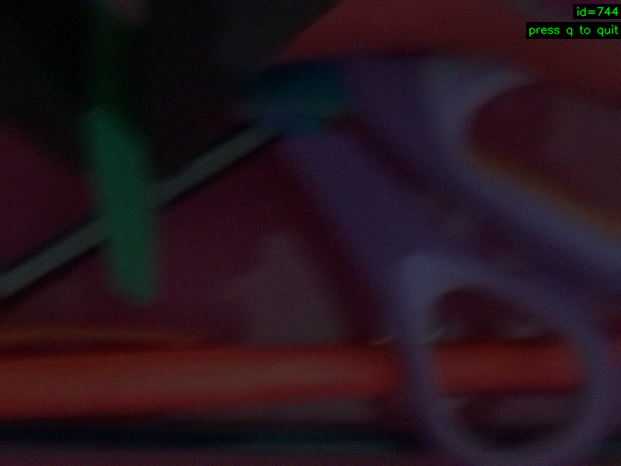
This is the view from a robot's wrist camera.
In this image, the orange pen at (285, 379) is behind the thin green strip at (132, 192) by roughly 40 millimeters.
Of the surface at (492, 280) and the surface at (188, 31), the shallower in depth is the surface at (188, 31).
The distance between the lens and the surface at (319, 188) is 131 millimeters.
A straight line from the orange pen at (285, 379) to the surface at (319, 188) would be 36 millimeters long.
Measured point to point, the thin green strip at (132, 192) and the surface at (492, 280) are 64 millimeters apart.
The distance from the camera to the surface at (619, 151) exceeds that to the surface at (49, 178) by 22 millimeters.
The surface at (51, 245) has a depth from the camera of 140 millimeters.
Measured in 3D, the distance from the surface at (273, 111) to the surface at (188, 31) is 67 millimeters.
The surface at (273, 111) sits 132 millimeters from the camera.
